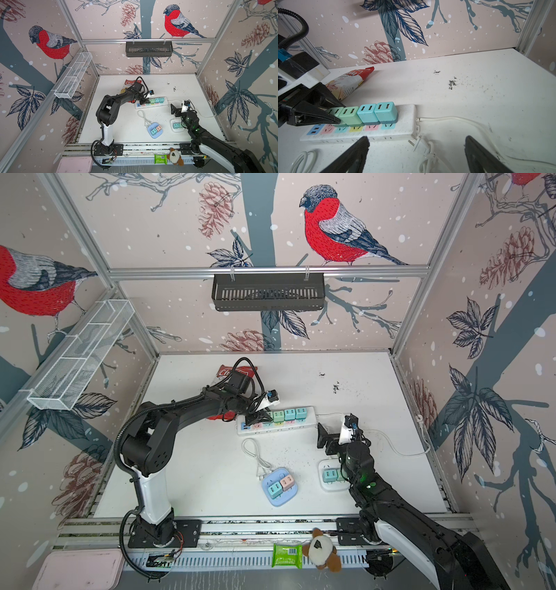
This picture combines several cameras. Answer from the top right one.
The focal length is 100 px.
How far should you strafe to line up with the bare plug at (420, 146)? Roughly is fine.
1 cm right

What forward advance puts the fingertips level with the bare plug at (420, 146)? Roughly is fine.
6 cm

